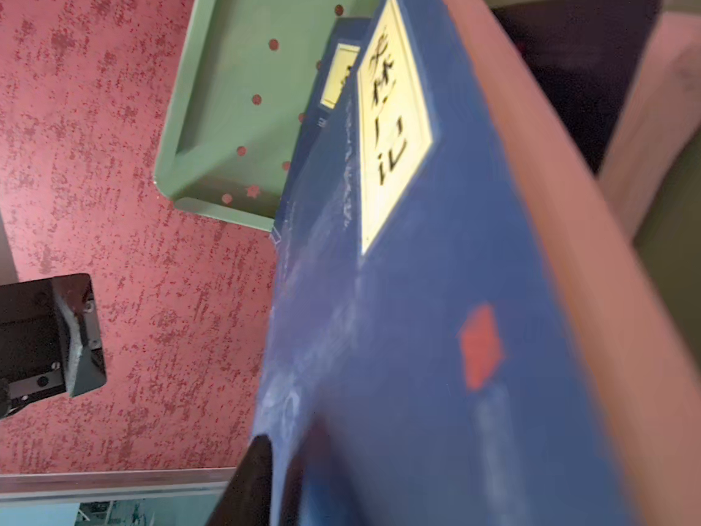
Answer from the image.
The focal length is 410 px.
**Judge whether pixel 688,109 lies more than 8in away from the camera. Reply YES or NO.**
NO.

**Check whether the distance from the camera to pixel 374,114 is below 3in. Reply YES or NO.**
NO.

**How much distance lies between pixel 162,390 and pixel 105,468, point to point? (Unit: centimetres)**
About 18.7cm.

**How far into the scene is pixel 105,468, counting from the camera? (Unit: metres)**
About 0.772m.

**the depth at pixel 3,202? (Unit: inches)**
About 20.0in.

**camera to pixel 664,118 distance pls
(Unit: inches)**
About 3.2in.

